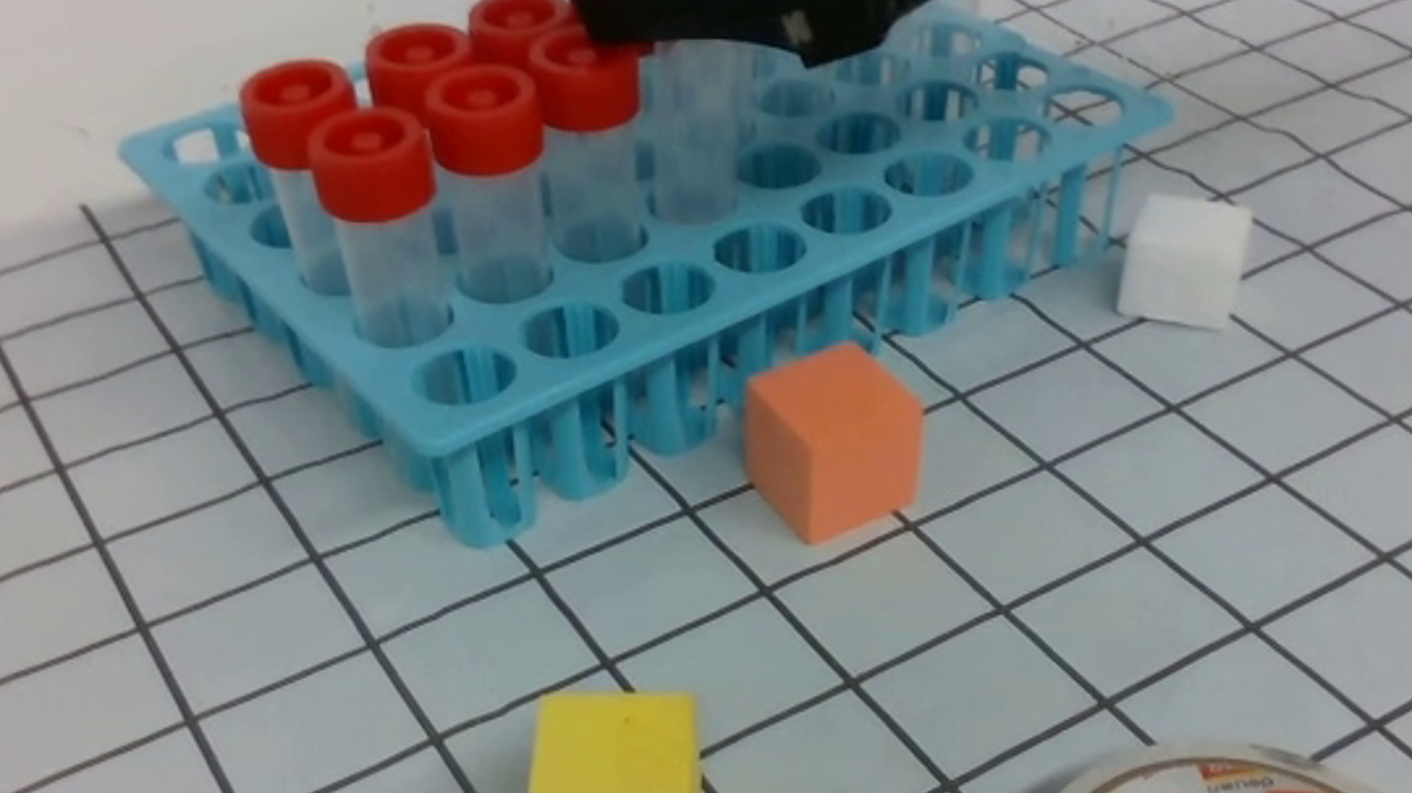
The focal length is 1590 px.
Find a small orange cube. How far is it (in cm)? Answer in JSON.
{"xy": [831, 422], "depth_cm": 41.1}
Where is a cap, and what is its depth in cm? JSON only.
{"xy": [289, 95], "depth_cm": 40.7}
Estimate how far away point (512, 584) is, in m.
0.420
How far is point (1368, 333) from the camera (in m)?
0.493
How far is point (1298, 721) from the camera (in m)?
0.379
